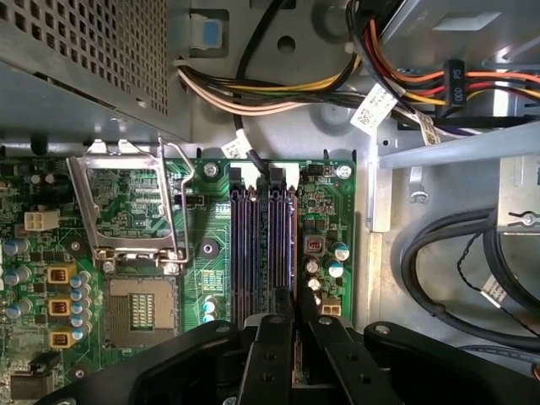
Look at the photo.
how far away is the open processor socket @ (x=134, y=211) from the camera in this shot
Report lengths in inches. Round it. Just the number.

7

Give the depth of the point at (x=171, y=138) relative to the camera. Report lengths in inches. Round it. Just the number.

7

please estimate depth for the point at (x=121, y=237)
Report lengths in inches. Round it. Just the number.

7

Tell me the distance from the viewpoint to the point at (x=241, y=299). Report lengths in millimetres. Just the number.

176

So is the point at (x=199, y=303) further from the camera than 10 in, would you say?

No

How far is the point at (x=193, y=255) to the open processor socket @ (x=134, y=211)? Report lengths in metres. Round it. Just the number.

0.04

